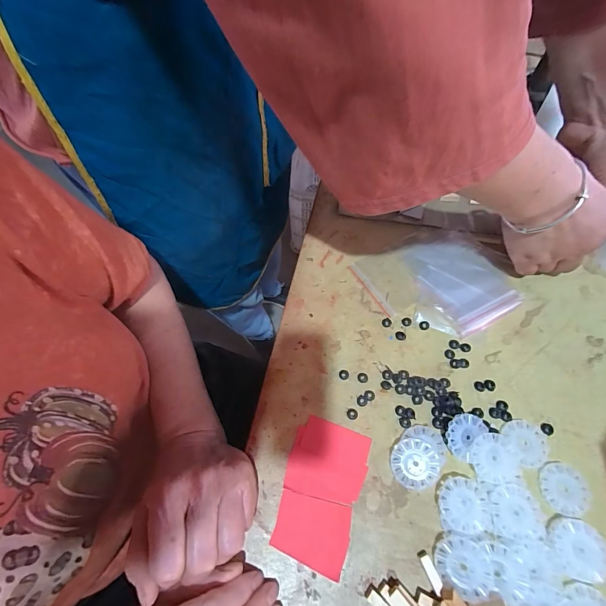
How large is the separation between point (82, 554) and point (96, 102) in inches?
14.81

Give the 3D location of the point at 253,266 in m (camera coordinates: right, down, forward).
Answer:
(-0.093, -0.067, 0.589)

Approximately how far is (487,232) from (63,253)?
1.486ft

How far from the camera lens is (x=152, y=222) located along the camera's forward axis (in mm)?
379

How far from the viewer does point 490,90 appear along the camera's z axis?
0.167m

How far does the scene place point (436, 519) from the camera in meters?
0.256

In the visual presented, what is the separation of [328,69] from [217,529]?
0.285 m

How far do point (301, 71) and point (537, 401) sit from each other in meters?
0.344

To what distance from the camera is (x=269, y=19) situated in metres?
0.146

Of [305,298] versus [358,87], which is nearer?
[358,87]

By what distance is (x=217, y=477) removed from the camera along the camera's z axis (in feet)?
0.764

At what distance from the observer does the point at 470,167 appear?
0.696 feet

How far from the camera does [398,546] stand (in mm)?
247

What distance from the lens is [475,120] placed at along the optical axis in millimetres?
180

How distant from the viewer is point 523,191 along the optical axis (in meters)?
0.255

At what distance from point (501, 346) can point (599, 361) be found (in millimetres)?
99

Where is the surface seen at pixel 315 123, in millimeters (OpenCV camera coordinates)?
(8, -110, 197)

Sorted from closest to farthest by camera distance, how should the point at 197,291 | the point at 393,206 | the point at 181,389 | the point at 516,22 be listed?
the point at 516,22 < the point at 393,206 < the point at 181,389 < the point at 197,291

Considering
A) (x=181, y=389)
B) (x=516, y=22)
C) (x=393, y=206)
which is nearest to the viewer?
(x=516, y=22)

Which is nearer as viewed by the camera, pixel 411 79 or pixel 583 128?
pixel 411 79

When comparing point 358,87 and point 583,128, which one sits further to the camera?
point 583,128

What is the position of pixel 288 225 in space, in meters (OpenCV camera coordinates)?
(-0.058, -0.291, 1.203)

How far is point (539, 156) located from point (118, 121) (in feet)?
1.119
